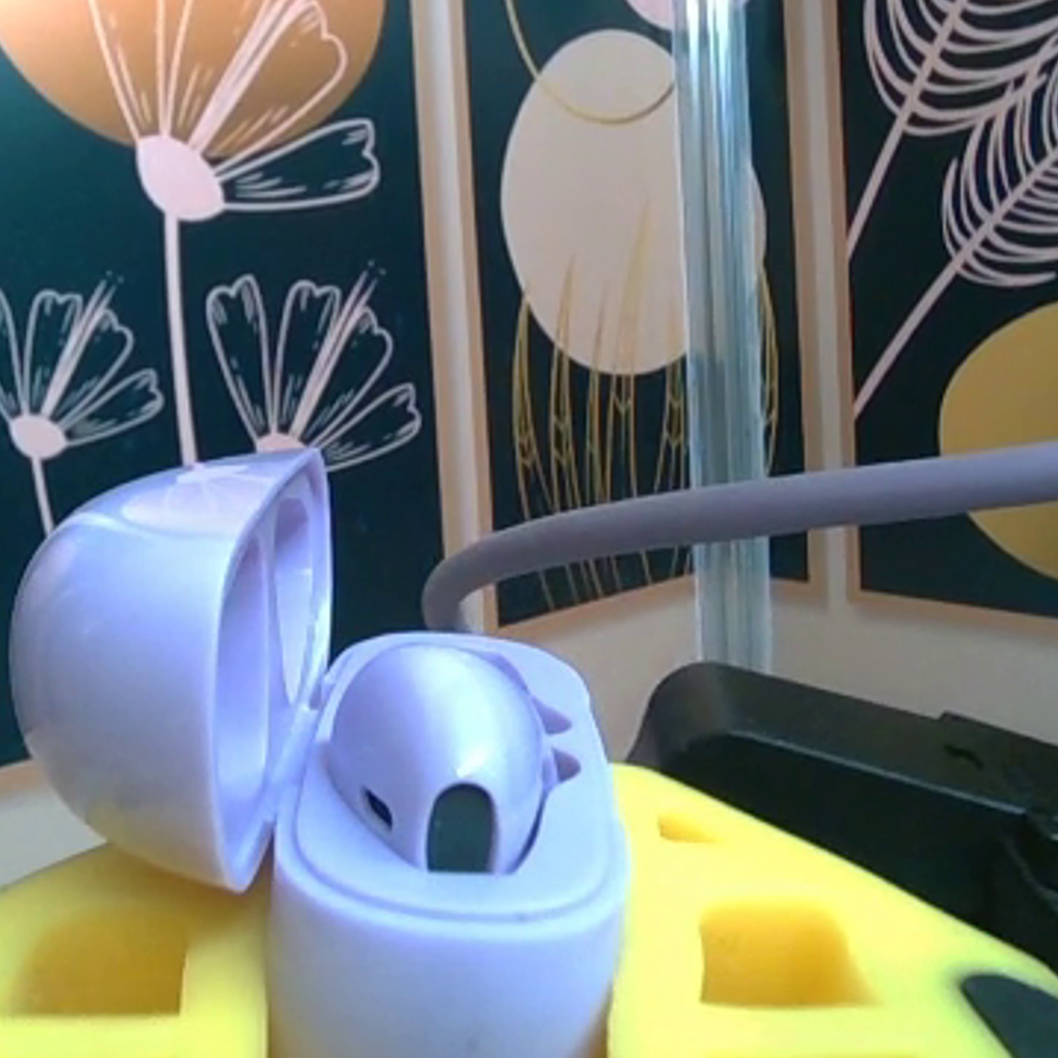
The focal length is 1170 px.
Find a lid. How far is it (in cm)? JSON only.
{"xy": [154, 661], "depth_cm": 6.4}
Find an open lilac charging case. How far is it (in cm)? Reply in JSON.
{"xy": [440, 926], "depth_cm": 5.8}
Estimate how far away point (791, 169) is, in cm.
86.2
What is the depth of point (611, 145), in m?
0.852
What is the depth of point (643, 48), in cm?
87.3
